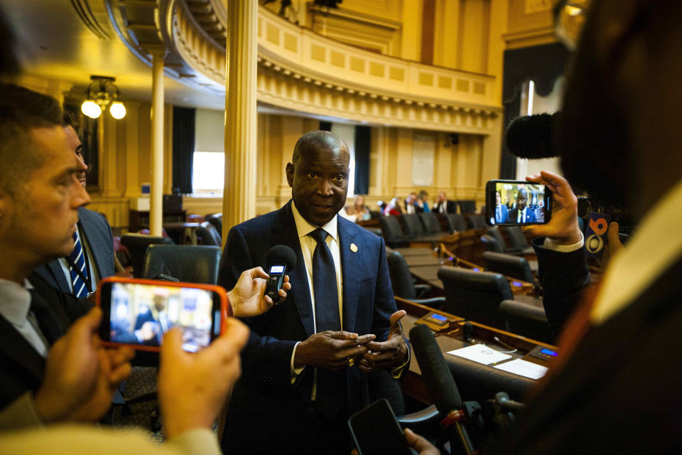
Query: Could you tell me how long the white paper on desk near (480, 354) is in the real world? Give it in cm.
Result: 25.5 cm or so.
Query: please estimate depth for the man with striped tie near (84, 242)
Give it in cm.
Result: About 242.3 cm from the camera.
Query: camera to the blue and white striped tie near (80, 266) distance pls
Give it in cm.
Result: Around 235.7 cm.
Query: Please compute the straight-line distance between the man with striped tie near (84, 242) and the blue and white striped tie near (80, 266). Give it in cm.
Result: Around 10.6 cm, point to point.
